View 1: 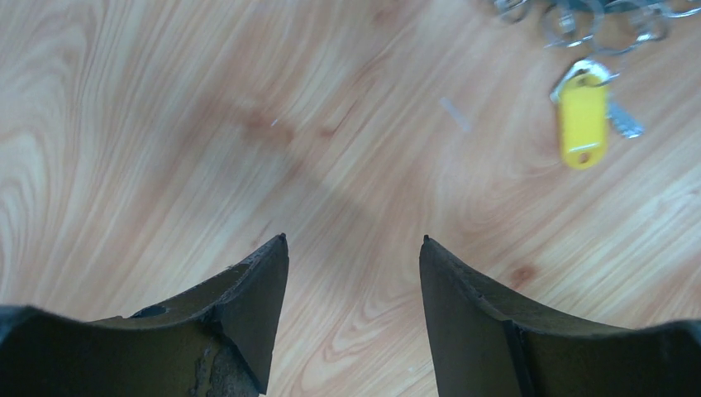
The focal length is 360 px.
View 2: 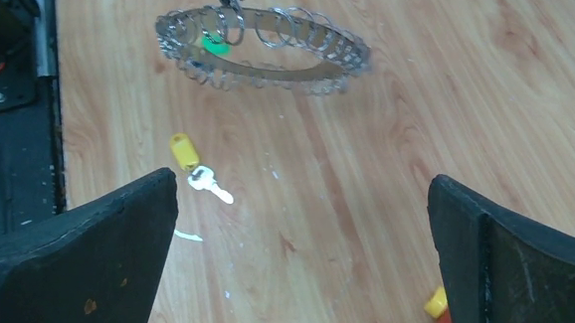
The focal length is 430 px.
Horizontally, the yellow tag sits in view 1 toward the right.
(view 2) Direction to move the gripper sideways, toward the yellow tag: left.
